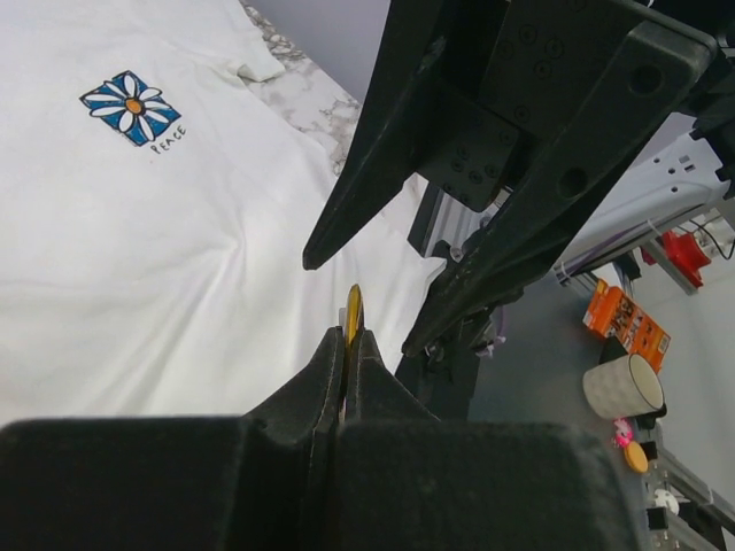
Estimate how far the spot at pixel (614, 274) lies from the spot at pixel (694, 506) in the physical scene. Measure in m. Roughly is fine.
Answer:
0.48 meters
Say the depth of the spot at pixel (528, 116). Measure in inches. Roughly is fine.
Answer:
6 inches
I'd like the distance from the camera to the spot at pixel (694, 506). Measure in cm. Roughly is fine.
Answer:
76 centimeters
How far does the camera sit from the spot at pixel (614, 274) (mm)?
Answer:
1024 millimeters
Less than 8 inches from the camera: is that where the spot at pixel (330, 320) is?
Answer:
No
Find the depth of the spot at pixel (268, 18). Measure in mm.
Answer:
708 millimeters
